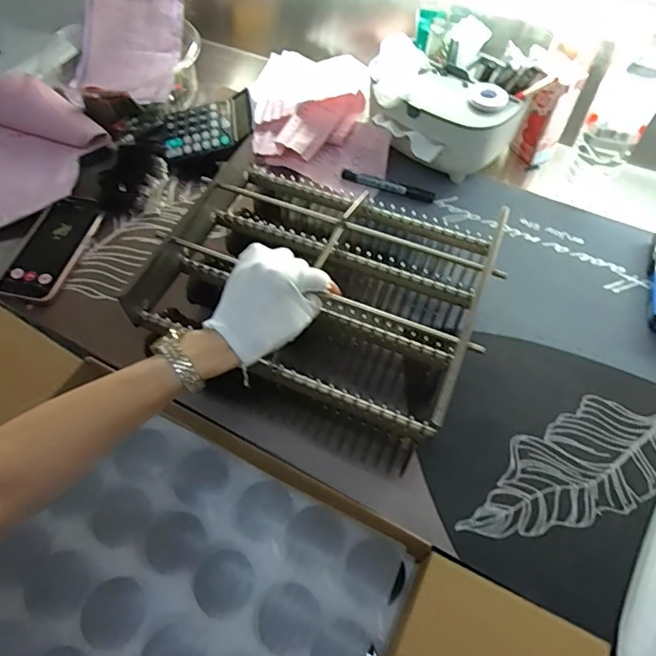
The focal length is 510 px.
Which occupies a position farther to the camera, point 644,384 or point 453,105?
point 453,105

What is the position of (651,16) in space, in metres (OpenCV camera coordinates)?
(0.398, -0.384, 0.601)

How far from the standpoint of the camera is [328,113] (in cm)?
70.4

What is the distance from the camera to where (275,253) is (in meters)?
0.47

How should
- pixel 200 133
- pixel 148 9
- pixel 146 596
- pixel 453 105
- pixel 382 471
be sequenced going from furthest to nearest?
1. pixel 148 9
2. pixel 200 133
3. pixel 453 105
4. pixel 146 596
5. pixel 382 471

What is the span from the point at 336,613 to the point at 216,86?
0.79 meters

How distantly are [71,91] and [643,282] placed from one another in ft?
2.69

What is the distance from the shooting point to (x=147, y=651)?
19.73 inches

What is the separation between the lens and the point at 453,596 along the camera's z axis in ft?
1.45

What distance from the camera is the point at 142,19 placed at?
0.82m

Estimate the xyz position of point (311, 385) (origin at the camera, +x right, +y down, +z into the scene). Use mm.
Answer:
(-14, 50, 462)

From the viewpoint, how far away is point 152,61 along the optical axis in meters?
0.80

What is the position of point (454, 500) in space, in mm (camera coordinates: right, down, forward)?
(117, 158, 481)

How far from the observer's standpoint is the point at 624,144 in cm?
59.3

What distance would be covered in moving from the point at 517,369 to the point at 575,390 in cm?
6.2

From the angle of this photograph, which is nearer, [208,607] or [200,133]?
[208,607]

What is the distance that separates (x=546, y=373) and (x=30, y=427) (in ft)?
1.56

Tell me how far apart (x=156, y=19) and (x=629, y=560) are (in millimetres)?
953

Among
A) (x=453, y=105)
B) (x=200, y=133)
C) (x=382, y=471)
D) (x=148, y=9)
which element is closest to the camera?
(x=382, y=471)

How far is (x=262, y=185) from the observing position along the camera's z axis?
23.89 inches

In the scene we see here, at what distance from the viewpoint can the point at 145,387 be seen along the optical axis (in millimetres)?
404

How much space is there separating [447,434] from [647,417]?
0.675ft

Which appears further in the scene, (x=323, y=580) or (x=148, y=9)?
(x=148, y=9)
